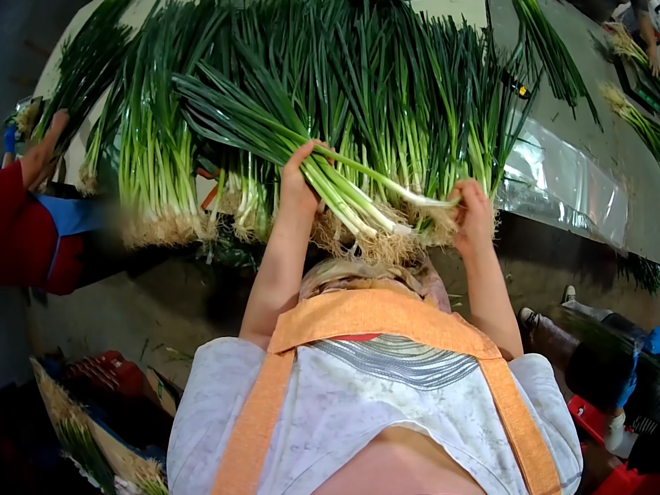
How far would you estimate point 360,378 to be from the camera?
0.218 m

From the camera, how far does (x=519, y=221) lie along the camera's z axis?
1275 millimetres

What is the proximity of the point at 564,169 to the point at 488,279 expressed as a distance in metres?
0.548

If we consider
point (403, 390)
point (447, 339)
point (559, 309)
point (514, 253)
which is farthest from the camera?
point (514, 253)

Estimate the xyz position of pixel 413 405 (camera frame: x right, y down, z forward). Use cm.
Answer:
(6.8, 13.3, 19.9)

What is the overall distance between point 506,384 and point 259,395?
0.224 metres

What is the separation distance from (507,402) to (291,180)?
0.381 m

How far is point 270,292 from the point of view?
390 millimetres

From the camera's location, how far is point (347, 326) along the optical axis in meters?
0.249

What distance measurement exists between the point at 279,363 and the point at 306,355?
2.8 cm

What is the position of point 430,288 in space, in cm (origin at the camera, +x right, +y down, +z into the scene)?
(19.1, 7.9, 50.2)

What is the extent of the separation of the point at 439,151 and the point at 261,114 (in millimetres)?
385

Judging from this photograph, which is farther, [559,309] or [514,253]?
[514,253]

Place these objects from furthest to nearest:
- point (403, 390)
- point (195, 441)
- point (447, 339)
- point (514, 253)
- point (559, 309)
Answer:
point (514, 253) → point (559, 309) → point (447, 339) → point (403, 390) → point (195, 441)

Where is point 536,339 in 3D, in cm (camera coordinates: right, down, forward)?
(114.6, 52.7, 118.6)

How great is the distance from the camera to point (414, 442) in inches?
6.91

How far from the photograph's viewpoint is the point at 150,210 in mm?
542

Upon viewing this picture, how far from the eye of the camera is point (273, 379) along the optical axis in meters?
0.222

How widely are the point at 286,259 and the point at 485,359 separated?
290 mm

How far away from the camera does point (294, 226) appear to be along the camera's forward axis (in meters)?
0.398

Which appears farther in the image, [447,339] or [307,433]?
[447,339]

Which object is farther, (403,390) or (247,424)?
(403,390)

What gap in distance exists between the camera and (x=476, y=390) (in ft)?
0.658
